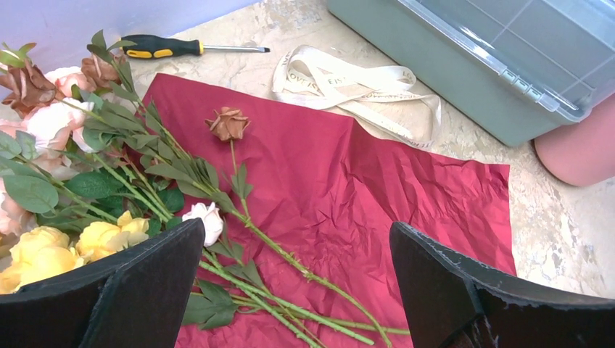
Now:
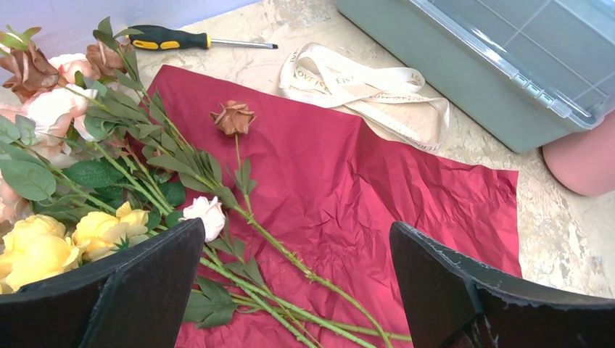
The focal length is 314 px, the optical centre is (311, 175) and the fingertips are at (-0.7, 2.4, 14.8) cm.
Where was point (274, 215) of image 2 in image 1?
[271, 217]
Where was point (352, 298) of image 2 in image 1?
[349, 295]
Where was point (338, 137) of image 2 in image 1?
[331, 138]
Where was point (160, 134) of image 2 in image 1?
[157, 143]
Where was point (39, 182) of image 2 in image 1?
[42, 195]
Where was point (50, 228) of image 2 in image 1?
[54, 239]
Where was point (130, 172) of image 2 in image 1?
[129, 182]
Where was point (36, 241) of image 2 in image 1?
[42, 253]
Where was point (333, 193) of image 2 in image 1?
[328, 193]
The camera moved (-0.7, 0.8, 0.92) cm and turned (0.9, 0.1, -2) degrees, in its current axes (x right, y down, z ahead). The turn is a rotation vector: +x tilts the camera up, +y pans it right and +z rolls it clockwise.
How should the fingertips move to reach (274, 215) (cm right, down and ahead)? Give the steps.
Match in image 1: (271, 217)
Lens distortion: small
Corrected for the turn = (271, 217) rotated by (-0.9, -0.1, 2) degrees = (269, 221)
Parallax in y = 221 - 215 = 6 px, too small to triangulate
Depth by eye ~ 36.3 cm
Right of the camera = (x - centre x) * depth / focal length = (274 - 311) * 36.3 / 314 = -4.3 cm
Down from the camera = (y - centre y) * depth / focal length = (215 - 175) * 36.3 / 314 = 4.6 cm
Offset = (right, down, depth) - fingertips = (-4.3, 4.6, 36.3) - (-0.7, 2.4, 14.8) = (-3.6, 2.2, 21.5) cm
Is that point where the fingertips would close? no
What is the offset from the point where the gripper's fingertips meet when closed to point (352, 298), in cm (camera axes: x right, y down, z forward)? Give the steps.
Match in image 1: (349, 295)
Lens distortion: small
Corrected for the turn = (349, 295) rotated by (-0.9, -0.1, 2) degrees = (344, 302)
Parallax in x = 344 - 352 = -8 px, too small to triangulate
Depth by eye ~ 32.5 cm
Right of the camera = (x - centre x) * depth / focal length = (352 - 311) * 32.5 / 314 = 4.2 cm
Down from the camera = (y - centre y) * depth / focal length = (298 - 175) * 32.5 / 314 = 12.7 cm
Offset = (right, down, depth) - fingertips = (4.2, 12.7, 32.5) - (-0.7, 2.4, 14.8) = (4.9, 10.3, 17.7) cm
Is that point where the fingertips would close? no
